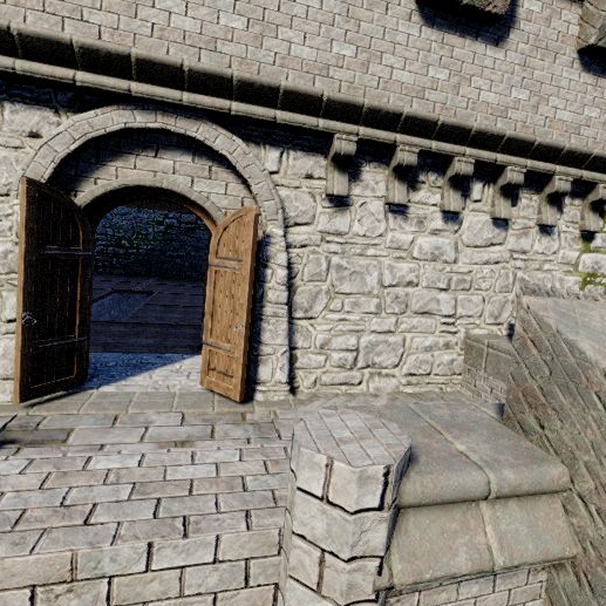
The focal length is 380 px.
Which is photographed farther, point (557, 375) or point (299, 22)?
point (299, 22)

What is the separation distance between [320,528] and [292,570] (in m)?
0.33

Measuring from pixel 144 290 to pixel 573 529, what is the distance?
16080 millimetres

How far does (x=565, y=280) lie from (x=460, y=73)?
4273 mm

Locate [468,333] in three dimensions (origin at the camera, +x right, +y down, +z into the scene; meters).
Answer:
(2.93, 0.52, 6.56)

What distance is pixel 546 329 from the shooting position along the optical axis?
8.18 ft

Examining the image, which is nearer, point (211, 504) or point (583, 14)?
point (211, 504)

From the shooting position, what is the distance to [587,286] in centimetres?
703

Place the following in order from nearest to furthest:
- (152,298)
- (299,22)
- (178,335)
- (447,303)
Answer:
1. (299,22)
2. (447,303)
3. (178,335)
4. (152,298)

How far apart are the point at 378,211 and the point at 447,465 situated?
4.36 metres

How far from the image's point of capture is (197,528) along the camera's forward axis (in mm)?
2363

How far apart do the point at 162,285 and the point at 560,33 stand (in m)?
16.8

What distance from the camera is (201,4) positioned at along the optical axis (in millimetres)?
4500

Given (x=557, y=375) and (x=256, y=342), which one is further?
(x=256, y=342)

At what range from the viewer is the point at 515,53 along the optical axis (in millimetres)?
5539

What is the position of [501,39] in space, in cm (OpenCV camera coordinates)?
(307, -409, 545)

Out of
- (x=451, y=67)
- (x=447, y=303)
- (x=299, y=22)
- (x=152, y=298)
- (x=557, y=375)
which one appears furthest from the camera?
(x=152, y=298)

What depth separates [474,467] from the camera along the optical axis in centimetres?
223

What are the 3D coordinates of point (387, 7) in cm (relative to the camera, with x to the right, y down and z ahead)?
(119, -417, 500)

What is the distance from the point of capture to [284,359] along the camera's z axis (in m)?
5.59

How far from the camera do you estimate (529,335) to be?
2.63 m

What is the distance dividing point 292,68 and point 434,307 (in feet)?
14.0

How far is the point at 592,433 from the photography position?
218 centimetres
